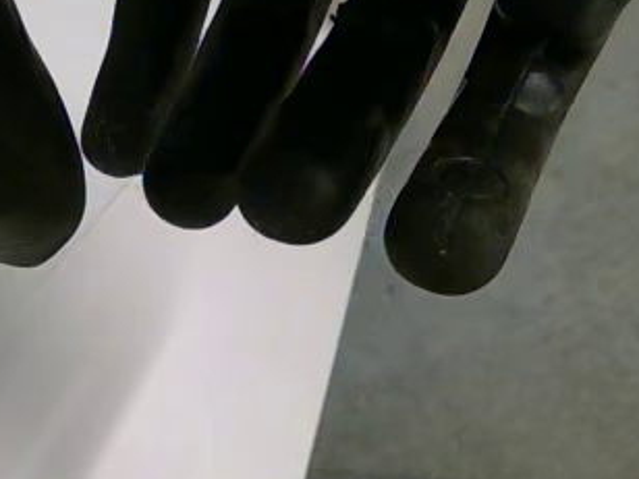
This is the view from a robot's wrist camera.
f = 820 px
camera distance: the surface at <243, 285> less than the surface at <581, 179>? (yes/no)
yes
Distance between the surface at <299, 345> and the surface at <243, 285> please
approx. 1.8 in
Judging from the image, how far is the surface at <202, 268> from the surface at <581, 179>?
approx. 17.2 in
For the surface at <241, 299> and the surface at <584, 117>, whose distance to the camera is larger?
the surface at <584, 117>
Depth of the surface at <202, 268> from the viewer?
approx. 13.4 in
How far does the surface at <241, 299> sit from the surface at <584, 117>?
approx. 15.9 in
Depth of the surface at <299, 345> from the viewer?
approx. 15.3 in
